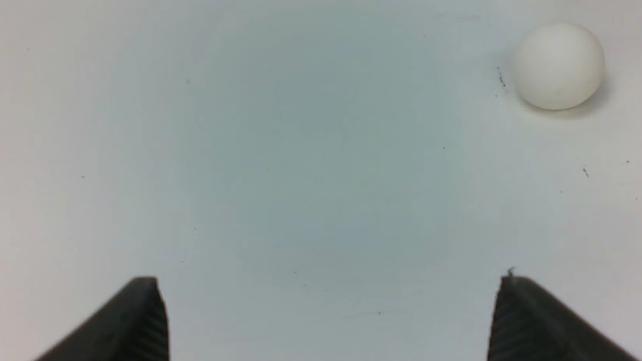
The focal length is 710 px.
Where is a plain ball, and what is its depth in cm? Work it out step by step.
Pixel: (560, 52)
Endpoints: (550, 25), (567, 108)
Size in pixels = √((567 - 550)² + (108 - 25)²) = 85 px
Real size ≈ 3.8 cm
Depth = focal length × real size / size in pixels = 710 × 3.8 / 85 = 31.7 cm
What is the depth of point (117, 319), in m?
0.10
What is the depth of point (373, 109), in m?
0.35
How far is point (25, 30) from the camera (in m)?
0.47
